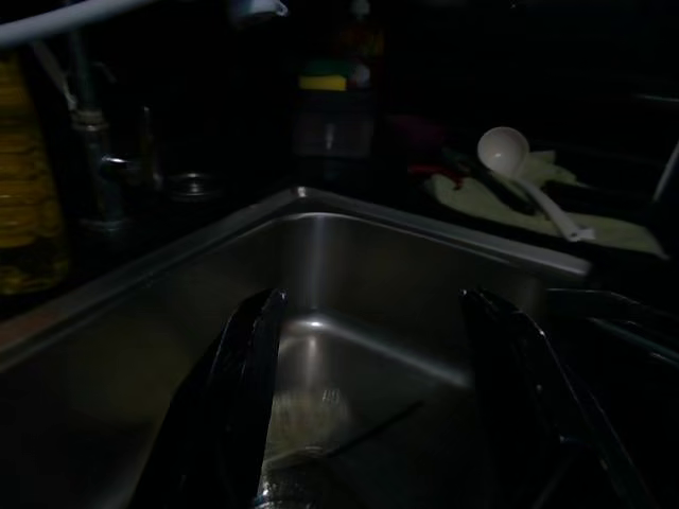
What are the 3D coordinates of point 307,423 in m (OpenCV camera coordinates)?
(-0.040, 0.200, 0.499)

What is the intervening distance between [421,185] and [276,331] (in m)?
0.516

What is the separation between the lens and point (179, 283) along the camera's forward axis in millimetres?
413

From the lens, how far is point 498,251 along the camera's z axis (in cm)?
49.4

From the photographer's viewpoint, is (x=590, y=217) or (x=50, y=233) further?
(x=590, y=217)

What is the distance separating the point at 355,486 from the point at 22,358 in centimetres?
32.2

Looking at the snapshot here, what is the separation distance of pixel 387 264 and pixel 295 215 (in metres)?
0.132

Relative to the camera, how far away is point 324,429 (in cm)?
49.6

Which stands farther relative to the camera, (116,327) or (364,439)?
(364,439)

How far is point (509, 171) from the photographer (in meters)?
0.626

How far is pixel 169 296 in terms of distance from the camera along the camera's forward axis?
403 mm

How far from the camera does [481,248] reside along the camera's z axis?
50.2 cm

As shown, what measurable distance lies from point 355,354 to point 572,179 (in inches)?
15.70

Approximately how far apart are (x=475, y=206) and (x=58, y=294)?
1.452ft

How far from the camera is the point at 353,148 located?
0.686 metres

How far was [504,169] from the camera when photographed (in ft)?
2.062

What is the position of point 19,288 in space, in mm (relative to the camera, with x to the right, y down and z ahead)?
(-239, 28, 319)

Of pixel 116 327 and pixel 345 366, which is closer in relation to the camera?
pixel 116 327

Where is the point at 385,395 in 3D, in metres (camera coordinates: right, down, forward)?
(0.055, 0.181, 0.540)

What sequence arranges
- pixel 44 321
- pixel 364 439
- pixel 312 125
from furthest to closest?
pixel 312 125 > pixel 364 439 > pixel 44 321

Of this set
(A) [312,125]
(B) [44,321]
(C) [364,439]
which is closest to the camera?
(B) [44,321]

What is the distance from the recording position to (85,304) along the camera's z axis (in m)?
0.341

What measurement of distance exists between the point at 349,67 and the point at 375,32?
7.6 cm
